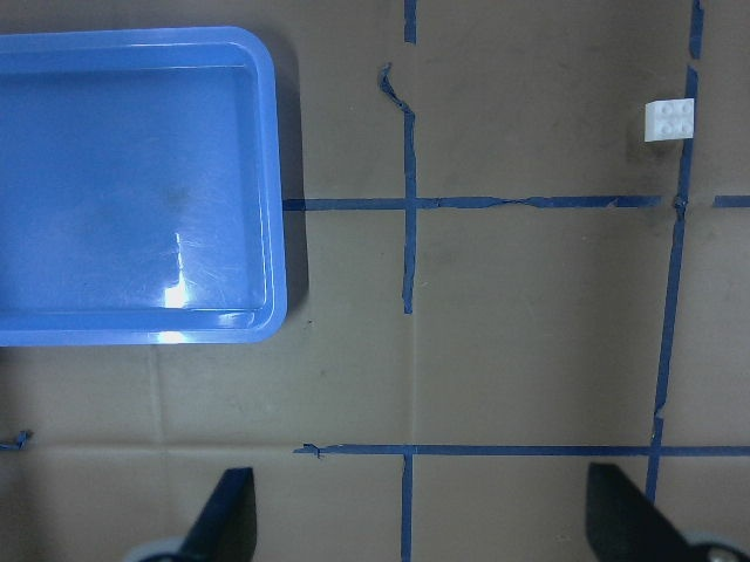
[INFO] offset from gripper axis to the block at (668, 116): 8.9 in right, 6.5 in up.
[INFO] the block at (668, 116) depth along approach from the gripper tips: 11.7 in.
